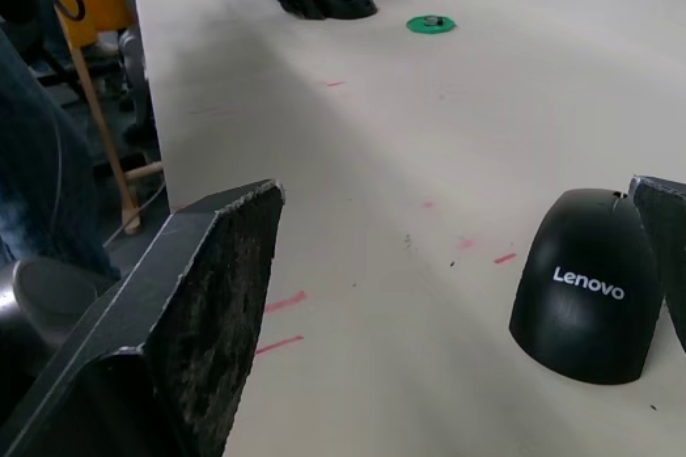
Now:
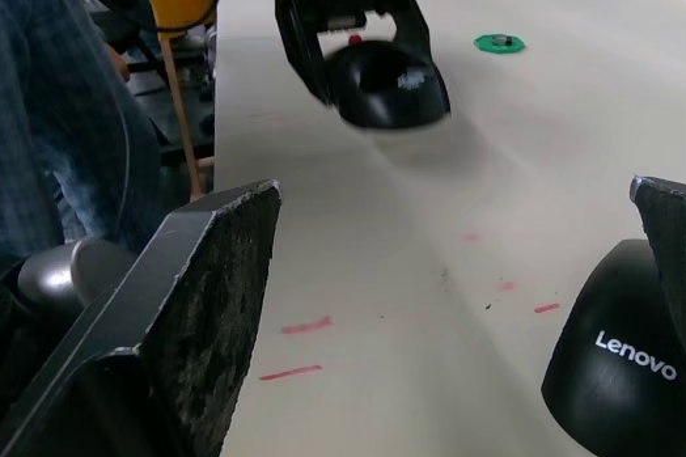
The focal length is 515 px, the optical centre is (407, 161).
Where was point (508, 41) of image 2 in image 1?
[439, 21]
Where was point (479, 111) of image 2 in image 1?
[420, 89]
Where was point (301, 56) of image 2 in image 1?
moved
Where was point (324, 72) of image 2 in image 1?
moved
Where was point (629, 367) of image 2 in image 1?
[584, 294]
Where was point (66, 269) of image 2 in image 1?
[7, 290]
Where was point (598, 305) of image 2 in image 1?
[552, 246]
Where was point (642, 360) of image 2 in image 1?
[594, 287]
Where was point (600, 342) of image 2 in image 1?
[557, 276]
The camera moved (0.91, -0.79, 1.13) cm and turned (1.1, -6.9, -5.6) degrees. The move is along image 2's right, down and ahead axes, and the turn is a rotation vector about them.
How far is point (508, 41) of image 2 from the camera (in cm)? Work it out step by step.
Match in image 1: (439, 21)
Lens distortion: small
Corrected for the turn = (439, 21) rotated by (-1.1, 6.9, 5.6) degrees = (515, 36)
Disparity in x = 515 - 508 = 7 px, too small to triangulate
Depth by eye ≈ 50.3 cm
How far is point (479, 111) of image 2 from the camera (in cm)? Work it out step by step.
Match in image 1: (420, 89)
Lens distortion: small
Corrected for the turn = (420, 89) rotated by (-1.1, 6.9, 5.6) degrees = (489, 103)
Disparity in x = 489 - 479 = 10 px
Pixels from centre = 489 - 407 = 82 px
Depth = (focal length * move right - pixels from centre * move ahead) / disparity = (515 * 0.91 - 82 * 1.13) / 10 = (468.65 - 92.66) / 10 = 375.99 / 10 = 37.6 cm
